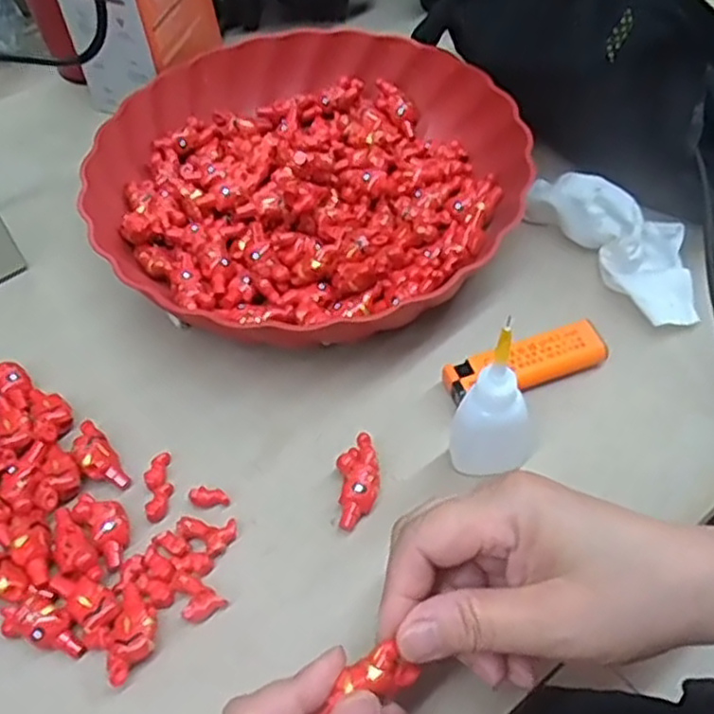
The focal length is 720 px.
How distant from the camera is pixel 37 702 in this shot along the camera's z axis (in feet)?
0.93

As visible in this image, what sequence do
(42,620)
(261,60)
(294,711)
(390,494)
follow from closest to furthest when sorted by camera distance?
(294,711) < (42,620) < (390,494) < (261,60)

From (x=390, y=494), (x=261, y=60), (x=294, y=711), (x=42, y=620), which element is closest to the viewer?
(x=294, y=711)

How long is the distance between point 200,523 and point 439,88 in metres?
0.31

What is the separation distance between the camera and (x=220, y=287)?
389 millimetres

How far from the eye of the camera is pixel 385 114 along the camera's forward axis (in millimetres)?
478

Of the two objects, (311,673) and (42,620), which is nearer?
(311,673)

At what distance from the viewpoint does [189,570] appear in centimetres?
31.0

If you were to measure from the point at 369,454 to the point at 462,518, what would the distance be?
0.305ft

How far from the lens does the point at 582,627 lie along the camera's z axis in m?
0.23

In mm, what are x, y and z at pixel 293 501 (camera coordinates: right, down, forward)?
(-29, 67, 334)

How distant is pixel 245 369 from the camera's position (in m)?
0.38

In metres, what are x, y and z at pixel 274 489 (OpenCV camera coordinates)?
(-0.039, 0.062, 0.339)

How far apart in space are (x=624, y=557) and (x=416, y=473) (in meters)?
0.12

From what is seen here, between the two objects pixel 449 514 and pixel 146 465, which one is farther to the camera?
pixel 146 465

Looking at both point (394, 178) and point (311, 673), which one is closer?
point (311, 673)

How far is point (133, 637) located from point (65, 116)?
1.277 ft

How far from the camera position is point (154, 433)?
35.8 centimetres

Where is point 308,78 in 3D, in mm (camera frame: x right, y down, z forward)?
(-33, -190, 495)

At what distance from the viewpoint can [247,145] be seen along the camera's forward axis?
0.46 meters

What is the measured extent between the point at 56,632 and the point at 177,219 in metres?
0.23

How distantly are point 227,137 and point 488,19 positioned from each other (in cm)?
17.9

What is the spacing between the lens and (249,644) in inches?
11.53
